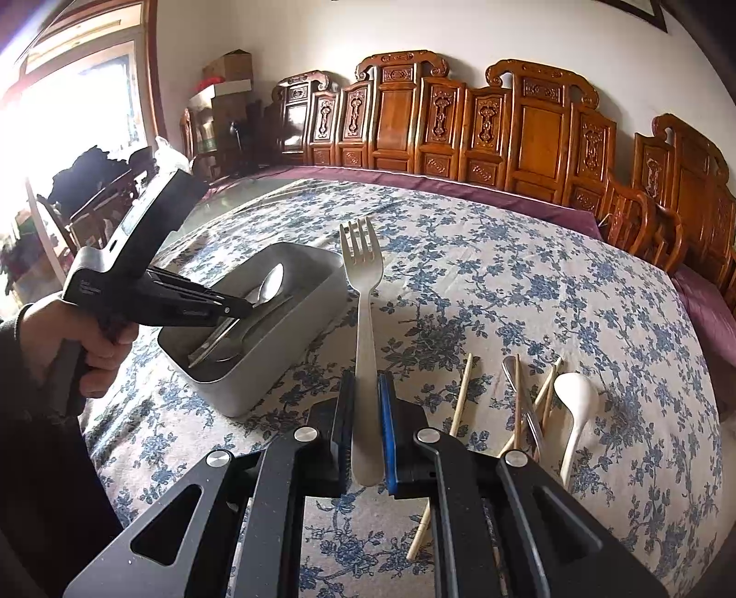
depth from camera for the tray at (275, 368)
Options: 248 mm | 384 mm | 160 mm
248 mm
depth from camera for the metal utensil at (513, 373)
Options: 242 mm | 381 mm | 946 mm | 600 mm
242 mm
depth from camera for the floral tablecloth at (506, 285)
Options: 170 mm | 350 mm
350 mm
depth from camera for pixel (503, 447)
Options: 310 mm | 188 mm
188 mm
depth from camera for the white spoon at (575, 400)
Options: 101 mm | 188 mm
188 mm
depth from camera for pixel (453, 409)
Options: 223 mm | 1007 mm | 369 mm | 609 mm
223 mm
